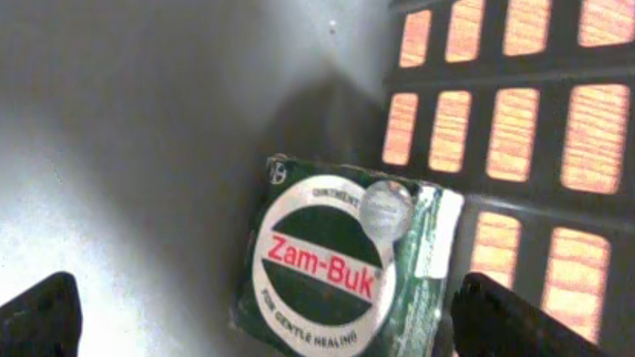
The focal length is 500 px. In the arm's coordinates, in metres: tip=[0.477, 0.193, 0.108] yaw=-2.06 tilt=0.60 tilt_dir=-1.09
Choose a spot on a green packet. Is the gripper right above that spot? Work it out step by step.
Green packet: pixel (339, 301)
Where the gripper would land: (168, 228)
Gap right in the picture ≈ 0.043 m
Gap up in the picture ≈ -0.017 m
Picture right, in the arm's axes = (cos(yaw), sin(yaw)) = (cos(-2.06), sin(-2.06)) = (-0.470, -0.883)
Picture up, in the arm's axes = (-sin(yaw), cos(yaw)) = (0.883, -0.470)
Move = gap right × picture right + gap up × picture up = 0.043 × (-0.470, -0.883) + (-0.017) × (0.883, -0.470) = (-0.035, -0.030) m
New position = tip + move = (0.477, 0.193) + (-0.035, -0.030) = (0.442, 0.163) m
Length of the move = √((-0.035)² + (-0.030)²) = 0.046 m
Lined up (within 0.02 m)? 0.046 ≥ 0.02, so no
